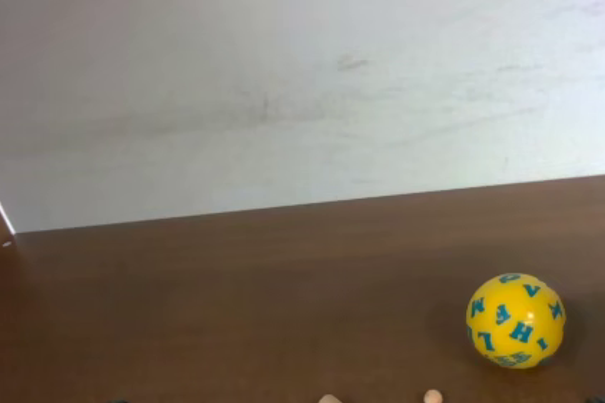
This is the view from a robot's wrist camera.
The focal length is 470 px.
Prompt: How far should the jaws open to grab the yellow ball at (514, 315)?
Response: About 0.066 metres

